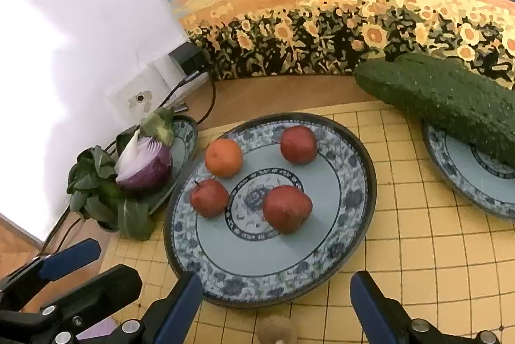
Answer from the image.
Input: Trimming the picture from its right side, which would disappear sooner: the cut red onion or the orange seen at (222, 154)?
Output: the orange
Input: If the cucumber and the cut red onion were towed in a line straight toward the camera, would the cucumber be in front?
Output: yes
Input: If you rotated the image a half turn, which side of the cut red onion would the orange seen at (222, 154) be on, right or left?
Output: left
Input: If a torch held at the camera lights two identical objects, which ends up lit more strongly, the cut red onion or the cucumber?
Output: the cucumber
